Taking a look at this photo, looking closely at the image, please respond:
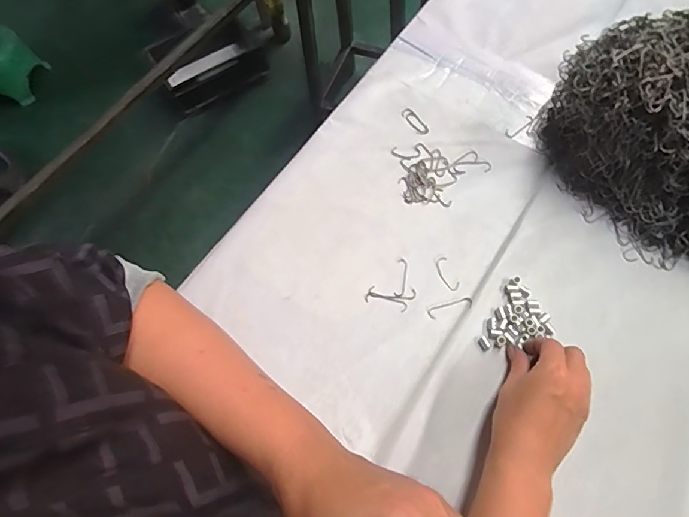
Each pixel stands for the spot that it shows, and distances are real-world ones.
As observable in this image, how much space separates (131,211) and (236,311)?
45.35 inches

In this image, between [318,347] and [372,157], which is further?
[372,157]

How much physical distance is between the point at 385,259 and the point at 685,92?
311 mm

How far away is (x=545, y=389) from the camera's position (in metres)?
0.33

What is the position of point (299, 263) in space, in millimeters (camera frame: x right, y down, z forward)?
(-45, 5, 476)

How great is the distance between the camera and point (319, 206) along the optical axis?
49.6 centimetres

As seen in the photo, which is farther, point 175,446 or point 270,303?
point 270,303

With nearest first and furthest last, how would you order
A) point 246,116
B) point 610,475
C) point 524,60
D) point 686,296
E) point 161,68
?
point 610,475
point 686,296
point 524,60
point 161,68
point 246,116

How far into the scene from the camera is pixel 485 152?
510mm

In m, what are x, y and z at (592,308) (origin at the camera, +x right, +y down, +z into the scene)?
(0.250, 0.050, 0.429)

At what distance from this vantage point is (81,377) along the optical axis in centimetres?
21.6

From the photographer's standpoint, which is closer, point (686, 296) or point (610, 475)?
point (610, 475)

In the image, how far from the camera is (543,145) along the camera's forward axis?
510mm

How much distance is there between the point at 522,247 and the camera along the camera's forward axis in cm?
45.4

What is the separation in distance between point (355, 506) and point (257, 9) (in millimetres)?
1800

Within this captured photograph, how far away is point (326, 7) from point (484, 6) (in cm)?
102.5

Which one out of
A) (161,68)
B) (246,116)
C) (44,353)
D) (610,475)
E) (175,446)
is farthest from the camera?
(246,116)

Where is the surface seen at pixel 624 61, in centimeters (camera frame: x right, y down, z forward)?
(26.1, -18.4, 39.6)

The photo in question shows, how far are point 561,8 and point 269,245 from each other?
1.700 ft

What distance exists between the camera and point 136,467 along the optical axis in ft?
0.74

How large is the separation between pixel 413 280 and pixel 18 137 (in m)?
1.81

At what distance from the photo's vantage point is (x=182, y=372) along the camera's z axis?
28.8 centimetres

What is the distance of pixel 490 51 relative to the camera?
0.58 m
